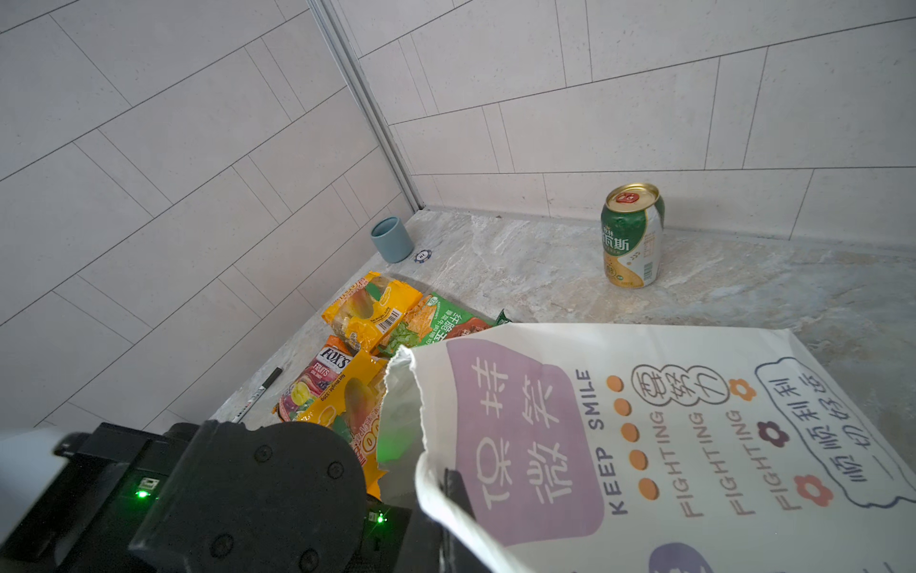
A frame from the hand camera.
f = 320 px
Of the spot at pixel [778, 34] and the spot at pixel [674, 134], the spot at pixel [778, 34] is higher.
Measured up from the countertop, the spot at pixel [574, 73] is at 20.8 cm.
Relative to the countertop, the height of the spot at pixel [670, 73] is 18.6 cm.
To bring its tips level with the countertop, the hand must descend 26.4 cm.
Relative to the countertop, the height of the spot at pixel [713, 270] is 0.0 cm.
